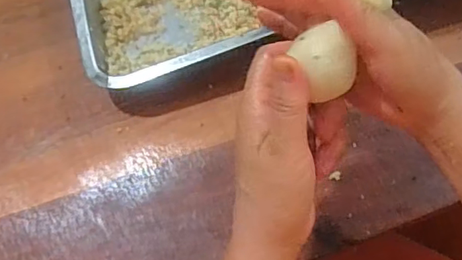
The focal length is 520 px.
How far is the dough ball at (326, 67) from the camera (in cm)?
30.8
